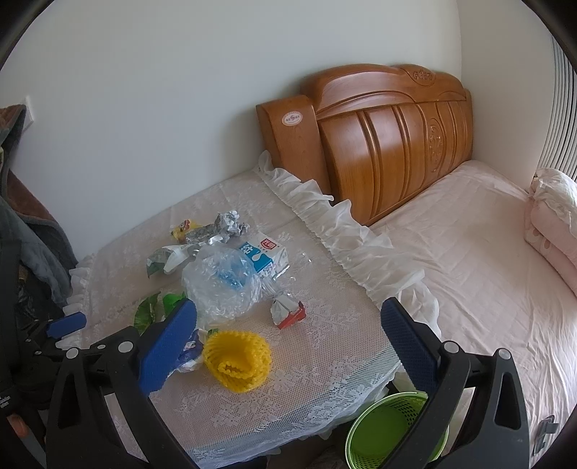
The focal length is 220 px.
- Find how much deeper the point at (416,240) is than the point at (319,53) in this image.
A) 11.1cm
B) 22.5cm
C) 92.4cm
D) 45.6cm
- B) 22.5cm
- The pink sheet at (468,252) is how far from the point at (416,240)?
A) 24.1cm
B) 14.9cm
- A) 24.1cm
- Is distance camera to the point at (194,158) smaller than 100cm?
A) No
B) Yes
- B) Yes
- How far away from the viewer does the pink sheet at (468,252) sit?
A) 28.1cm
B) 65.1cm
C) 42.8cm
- B) 65.1cm
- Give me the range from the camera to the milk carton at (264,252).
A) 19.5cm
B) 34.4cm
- B) 34.4cm
